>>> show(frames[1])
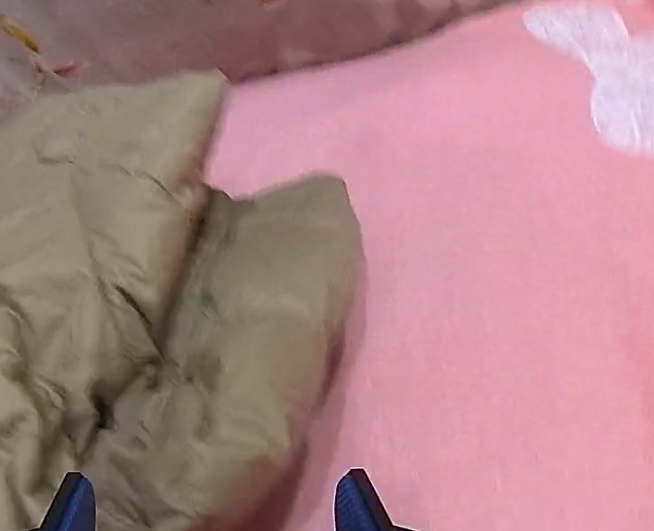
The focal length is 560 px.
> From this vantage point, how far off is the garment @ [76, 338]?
About 18.9 cm.
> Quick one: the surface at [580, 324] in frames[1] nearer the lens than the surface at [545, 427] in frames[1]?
No.
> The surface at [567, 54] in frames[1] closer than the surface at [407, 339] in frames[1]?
No.
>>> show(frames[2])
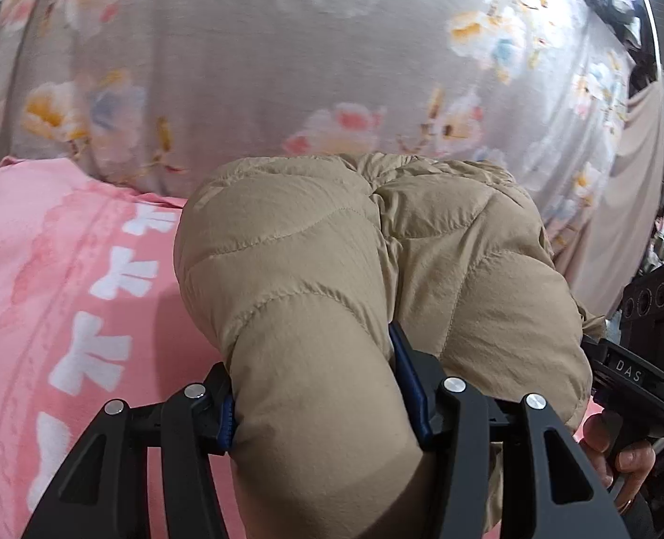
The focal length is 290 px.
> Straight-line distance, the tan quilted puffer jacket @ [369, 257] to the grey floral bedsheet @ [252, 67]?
About 41.0 cm.
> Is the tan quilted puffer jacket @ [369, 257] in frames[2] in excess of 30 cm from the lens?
No.
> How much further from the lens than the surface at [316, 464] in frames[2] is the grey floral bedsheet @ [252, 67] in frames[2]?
About 29.8 cm.
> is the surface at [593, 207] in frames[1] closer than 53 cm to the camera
Yes.
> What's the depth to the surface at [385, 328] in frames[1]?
About 27.2 cm.
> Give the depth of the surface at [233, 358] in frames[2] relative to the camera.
About 9.4 cm.
